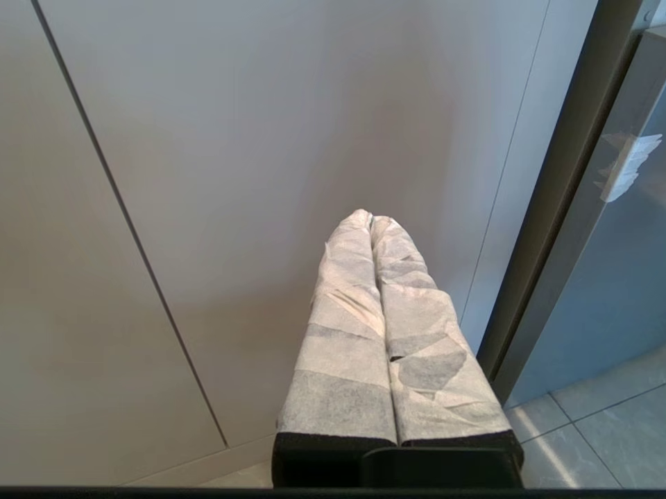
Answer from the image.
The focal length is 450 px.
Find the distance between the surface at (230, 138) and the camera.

Around 42.9 centimeters

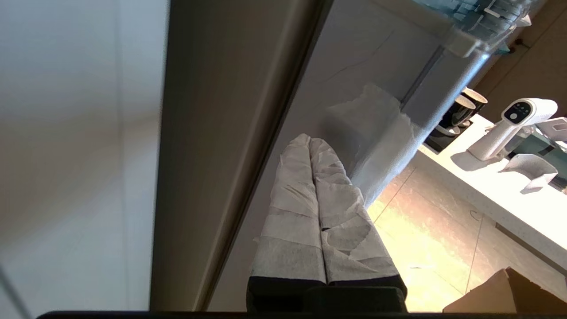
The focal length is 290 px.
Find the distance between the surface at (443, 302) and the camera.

Around 141.1 centimeters

